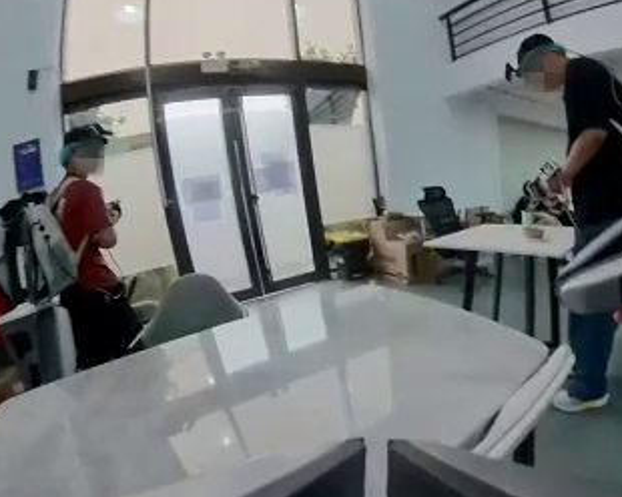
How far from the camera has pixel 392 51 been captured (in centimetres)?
340.0

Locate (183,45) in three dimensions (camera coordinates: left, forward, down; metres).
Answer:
(1.376, 2.904, -2.123)

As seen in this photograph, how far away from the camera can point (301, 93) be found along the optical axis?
11.094 ft

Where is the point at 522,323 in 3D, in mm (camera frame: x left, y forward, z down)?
(-1455, 1719, 496)

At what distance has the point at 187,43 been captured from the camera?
114.84 inches

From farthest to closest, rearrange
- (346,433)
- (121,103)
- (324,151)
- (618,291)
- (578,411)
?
1. (324,151)
2. (121,103)
3. (578,411)
4. (346,433)
5. (618,291)

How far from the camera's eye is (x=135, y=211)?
2.95 m

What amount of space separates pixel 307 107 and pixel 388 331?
11.016ft

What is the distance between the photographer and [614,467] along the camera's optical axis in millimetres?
549

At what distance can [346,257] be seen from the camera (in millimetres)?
3522

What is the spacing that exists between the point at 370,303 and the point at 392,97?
11.235 ft

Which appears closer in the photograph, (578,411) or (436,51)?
(578,411)

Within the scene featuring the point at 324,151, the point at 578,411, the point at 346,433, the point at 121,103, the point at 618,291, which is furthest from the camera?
the point at 324,151

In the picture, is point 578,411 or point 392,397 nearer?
point 392,397

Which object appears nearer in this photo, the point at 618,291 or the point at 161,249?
the point at 618,291

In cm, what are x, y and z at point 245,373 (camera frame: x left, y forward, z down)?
(13.3, 56.3, 24.0)

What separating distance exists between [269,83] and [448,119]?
2340 mm

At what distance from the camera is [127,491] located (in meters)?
0.30

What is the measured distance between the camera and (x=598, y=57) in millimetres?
2061

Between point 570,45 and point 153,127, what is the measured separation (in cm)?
433.4

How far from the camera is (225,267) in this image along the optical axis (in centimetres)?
330.9

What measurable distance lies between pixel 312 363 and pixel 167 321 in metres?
0.95

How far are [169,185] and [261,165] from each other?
973 mm
